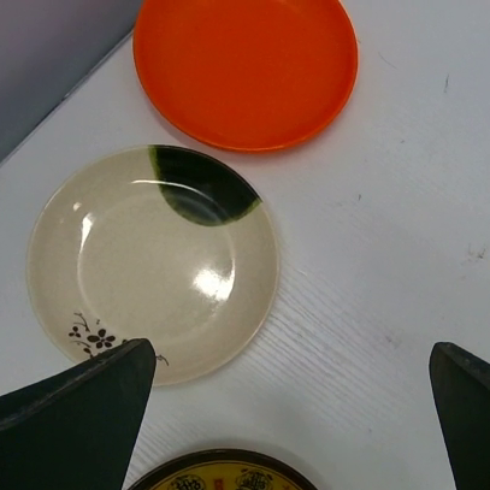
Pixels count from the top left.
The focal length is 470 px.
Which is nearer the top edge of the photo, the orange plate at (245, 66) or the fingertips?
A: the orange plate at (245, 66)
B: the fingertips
A
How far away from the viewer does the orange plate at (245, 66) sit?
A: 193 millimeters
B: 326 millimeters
B
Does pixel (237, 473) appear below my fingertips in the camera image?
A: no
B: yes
B
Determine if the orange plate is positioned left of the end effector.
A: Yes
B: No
A
